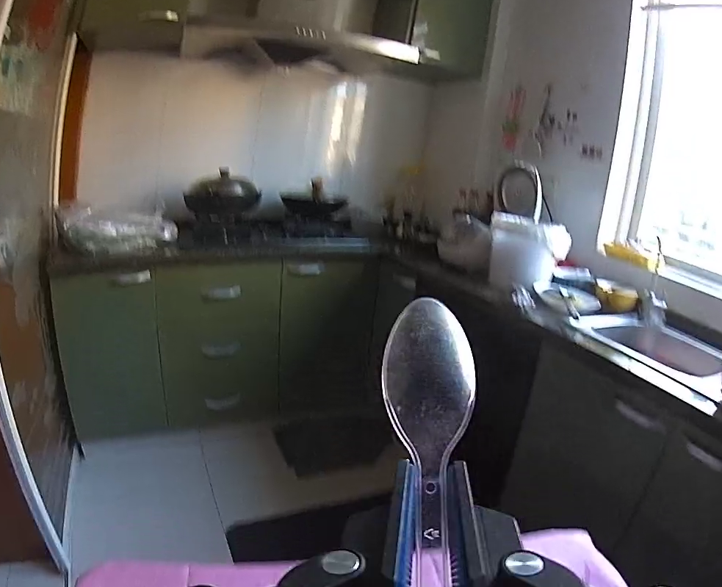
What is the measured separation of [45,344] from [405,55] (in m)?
1.72

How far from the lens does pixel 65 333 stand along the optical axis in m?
1.38

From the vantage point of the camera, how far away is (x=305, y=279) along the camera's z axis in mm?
1721

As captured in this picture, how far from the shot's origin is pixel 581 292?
1260 mm

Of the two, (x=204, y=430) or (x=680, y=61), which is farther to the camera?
(x=204, y=430)

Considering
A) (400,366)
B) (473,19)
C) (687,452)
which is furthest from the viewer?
(473,19)

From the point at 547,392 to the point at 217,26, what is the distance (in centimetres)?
162.5

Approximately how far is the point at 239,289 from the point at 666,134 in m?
1.67

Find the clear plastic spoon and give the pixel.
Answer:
(431, 391)

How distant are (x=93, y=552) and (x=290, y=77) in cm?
207.9

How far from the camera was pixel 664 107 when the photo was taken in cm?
130.9

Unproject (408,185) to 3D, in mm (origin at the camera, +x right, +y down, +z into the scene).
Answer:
(234, -573, 2336)

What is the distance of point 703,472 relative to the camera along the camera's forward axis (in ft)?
2.02

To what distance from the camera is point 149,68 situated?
169.4cm

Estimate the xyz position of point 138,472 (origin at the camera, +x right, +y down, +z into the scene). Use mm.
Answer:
(-886, 640, 1499)

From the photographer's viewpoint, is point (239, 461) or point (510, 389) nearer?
point (510, 389)

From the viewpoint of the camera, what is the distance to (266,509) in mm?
1397

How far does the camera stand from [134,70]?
1.67 m
